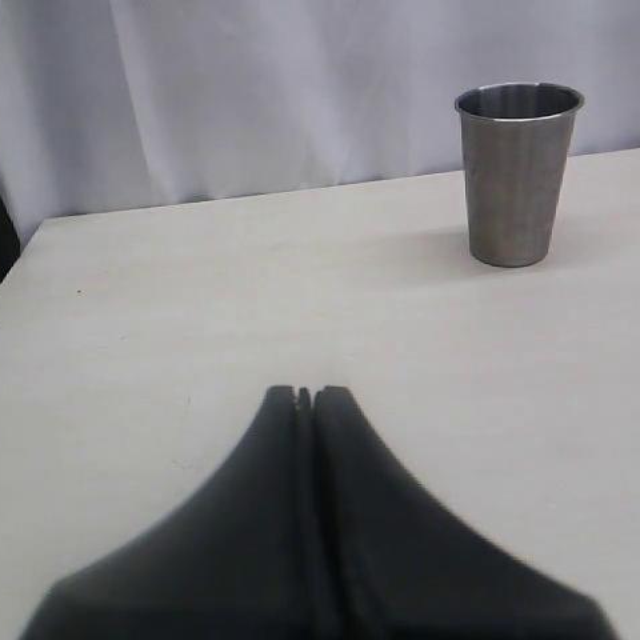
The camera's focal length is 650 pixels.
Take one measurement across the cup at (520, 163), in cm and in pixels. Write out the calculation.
Real size ~ 14.5 cm
Edge pixels: (520, 83), (520, 266)
Apparent size = 266 - 83 = 183 px
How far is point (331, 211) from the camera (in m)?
0.64
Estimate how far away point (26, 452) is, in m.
0.40
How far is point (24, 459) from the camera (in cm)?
39.3
